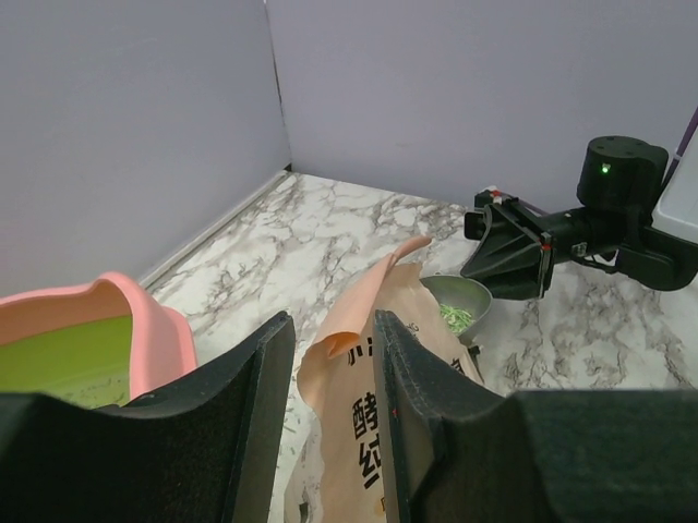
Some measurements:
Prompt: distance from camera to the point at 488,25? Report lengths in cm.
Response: Somewhere near 61.2 cm.

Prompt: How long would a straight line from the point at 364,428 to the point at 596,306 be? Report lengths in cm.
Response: It comes to 44.9 cm.

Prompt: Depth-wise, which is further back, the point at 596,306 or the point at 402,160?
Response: The point at 402,160, I'd say.

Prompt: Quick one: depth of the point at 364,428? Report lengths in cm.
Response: It's about 22.9 cm away.

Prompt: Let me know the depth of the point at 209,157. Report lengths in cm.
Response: I'd estimate 71.7 cm.

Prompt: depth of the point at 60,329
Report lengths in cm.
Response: It's roughly 45.4 cm from the lens.

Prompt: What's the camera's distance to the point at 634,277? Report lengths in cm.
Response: Roughly 43.3 cm from the viewpoint.

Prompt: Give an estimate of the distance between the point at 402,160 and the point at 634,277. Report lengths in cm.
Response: About 47.1 cm, straight-line.

